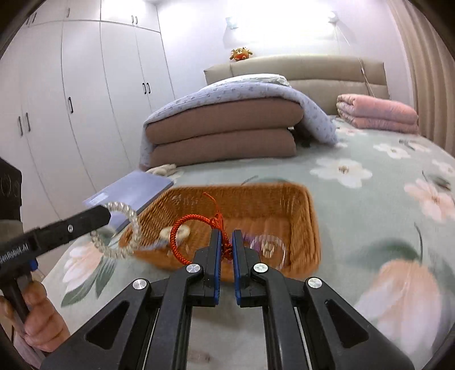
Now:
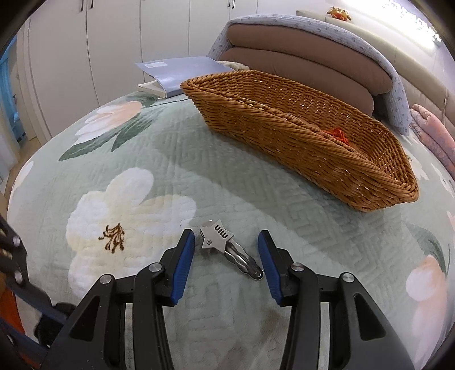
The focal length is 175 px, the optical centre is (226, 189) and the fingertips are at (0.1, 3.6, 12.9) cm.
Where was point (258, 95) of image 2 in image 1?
[183, 207]
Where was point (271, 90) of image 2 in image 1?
[191, 202]
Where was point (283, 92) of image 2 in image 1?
[199, 200]
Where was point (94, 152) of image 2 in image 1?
[85, 298]
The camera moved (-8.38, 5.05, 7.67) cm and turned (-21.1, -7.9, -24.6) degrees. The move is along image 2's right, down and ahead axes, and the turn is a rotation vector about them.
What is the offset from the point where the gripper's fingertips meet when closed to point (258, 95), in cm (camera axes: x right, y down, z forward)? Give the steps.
In image 1: (183, 207)
Lens distortion: too large to triangulate
Depth ≈ 28.2 cm
Right of the camera ≈ 5.8 cm
Down from the camera ≈ -17.2 cm
From the fingertips = (right, down, depth) − fingertips = (5.8, -17.2, 28.2) − (0.1, 3.6, 12.9) = (5.7, -20.8, 15.3) cm
Between the fingers? no
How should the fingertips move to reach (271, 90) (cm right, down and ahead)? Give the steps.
In image 1: (191, 202)
Lens distortion: too large to triangulate
Depth ≈ 26.9 cm
Right of the camera ≈ 7.9 cm
Down from the camera ≈ -17.6 cm
From the fingertips = (right, down, depth) − fingertips = (7.9, -17.6, 26.9) − (0.1, 3.6, 12.9) = (7.8, -21.2, 14.0) cm
Between the fingers? no
